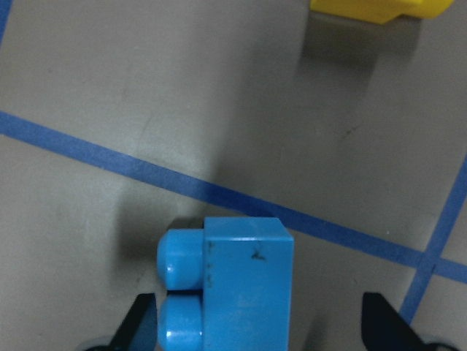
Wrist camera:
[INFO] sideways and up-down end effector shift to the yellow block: 49 mm to the right; 130 mm up
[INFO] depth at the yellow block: 147 mm
